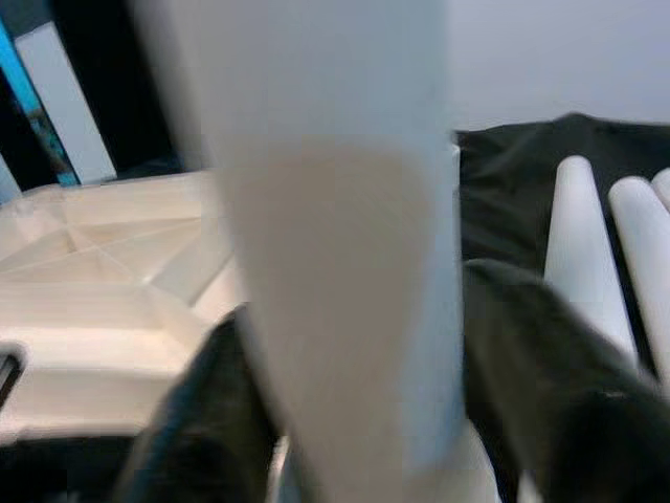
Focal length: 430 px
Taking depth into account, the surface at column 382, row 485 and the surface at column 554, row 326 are 1.4 inches apart.
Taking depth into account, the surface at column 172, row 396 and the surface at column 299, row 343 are 0.8 inches apart.
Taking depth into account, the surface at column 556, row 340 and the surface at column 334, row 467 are 1.5 inches apart.
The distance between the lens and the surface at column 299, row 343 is 2.4 inches.
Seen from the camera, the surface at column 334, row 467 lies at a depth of 2.6 inches.
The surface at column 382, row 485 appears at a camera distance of 2.6 inches.
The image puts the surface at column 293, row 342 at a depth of 2.4 inches.
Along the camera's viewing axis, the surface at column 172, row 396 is 2.4 inches out.
